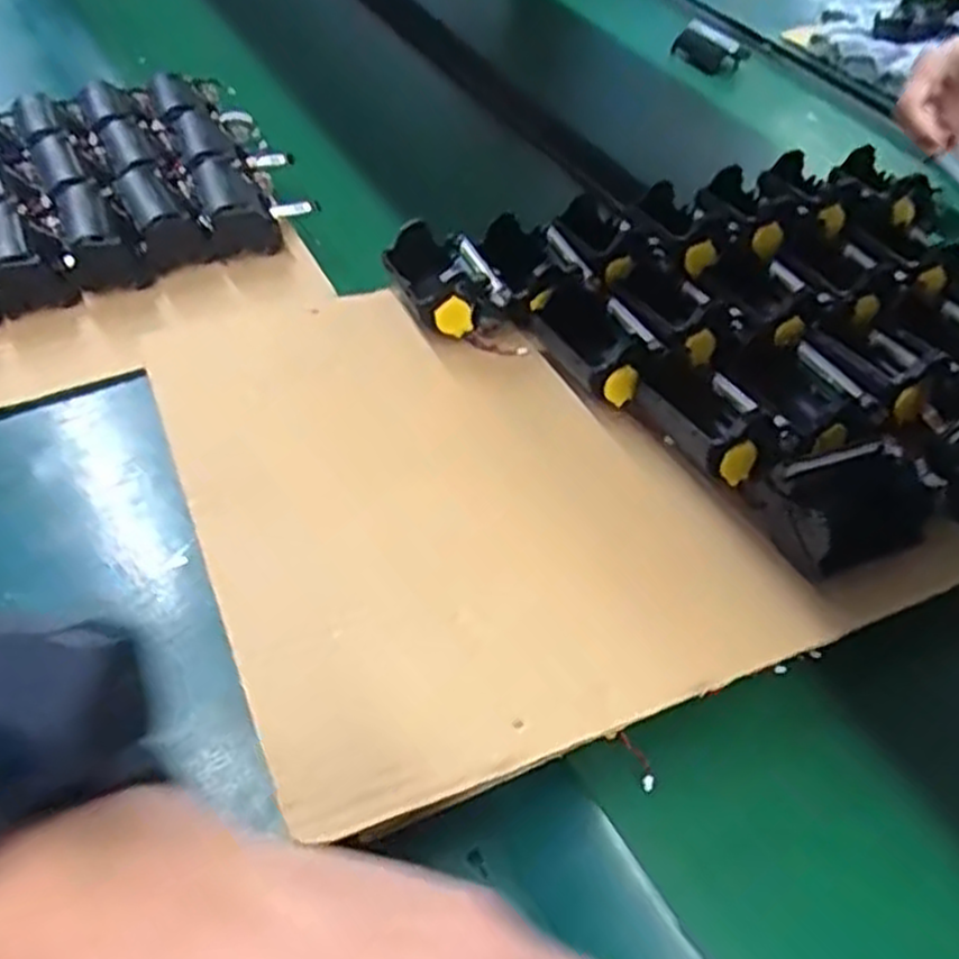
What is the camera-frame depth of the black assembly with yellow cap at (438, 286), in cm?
48.9
